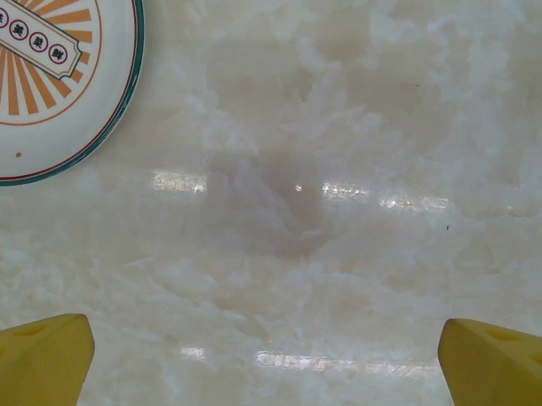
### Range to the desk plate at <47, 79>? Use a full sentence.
In this image, the depth of the desk plate at <47, 79> is roughly 0.232 m.

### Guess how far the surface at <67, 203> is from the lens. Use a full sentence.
Relative to the camera, the surface at <67, 203> sits at a depth of 0.248 m.

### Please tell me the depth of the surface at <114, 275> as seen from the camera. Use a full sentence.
The estimated depth of the surface at <114, 275> from the camera is 0.257 m.

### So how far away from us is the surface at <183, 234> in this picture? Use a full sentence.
By my estimate, the surface at <183, 234> is 0.253 m from the camera.

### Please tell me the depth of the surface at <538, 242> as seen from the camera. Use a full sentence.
The range from the camera to the surface at <538, 242> is 0.257 m.

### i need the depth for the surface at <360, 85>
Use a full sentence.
The picture puts the surface at <360, 85> at a depth of 0.237 m.

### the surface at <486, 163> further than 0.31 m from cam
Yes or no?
No

